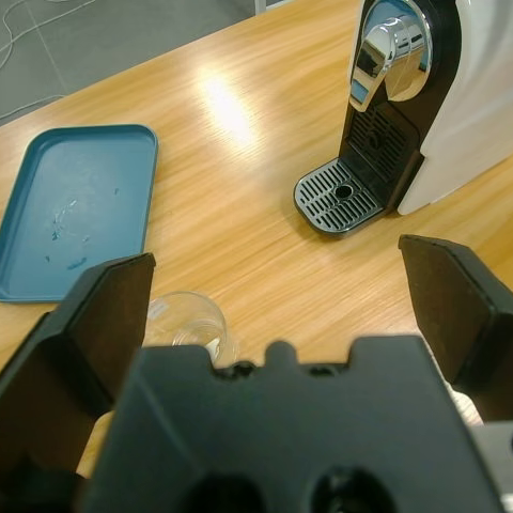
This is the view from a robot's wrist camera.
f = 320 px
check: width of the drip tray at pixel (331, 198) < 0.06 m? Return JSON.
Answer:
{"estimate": false}
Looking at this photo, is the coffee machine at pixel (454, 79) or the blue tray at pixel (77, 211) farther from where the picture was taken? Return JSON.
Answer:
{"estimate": "blue tray"}
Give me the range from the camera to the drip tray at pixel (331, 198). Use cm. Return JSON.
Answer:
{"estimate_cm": 35}
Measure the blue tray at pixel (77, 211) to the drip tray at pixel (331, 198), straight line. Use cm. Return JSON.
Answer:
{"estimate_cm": 30}
